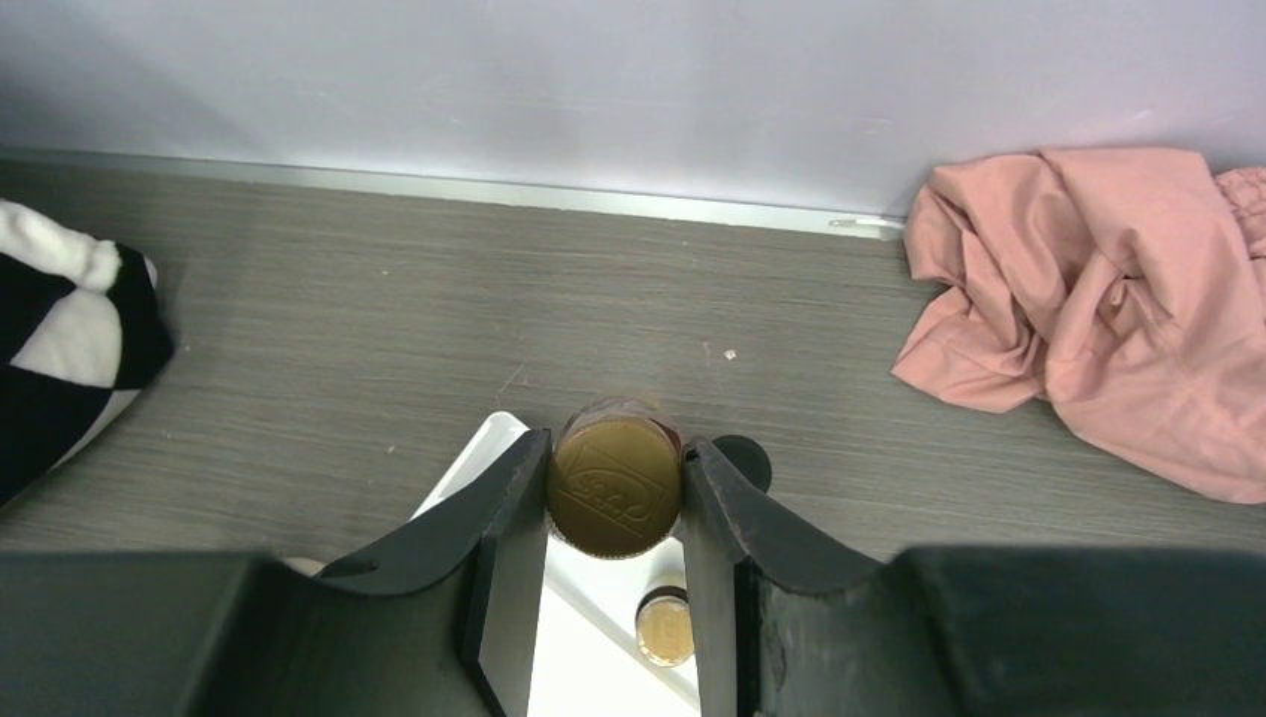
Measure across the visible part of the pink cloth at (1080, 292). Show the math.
Real size ≈ 17.6 cm
Endpoints: (1080, 151), (1080, 436)
Size in pixels = 436 - 151 = 285 px
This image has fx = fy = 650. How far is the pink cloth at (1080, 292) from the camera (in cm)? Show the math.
Distance = focal length · real size / size in pixels = 650 · 17.6 / 285 = 40.1 cm
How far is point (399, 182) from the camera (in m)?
0.553
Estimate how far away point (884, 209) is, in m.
0.499
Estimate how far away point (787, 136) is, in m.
0.442
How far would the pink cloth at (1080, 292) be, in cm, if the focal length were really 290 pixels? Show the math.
Distance = focal length · real size / size in pixels = 290 · 17.6 / 285 = 17.9 cm
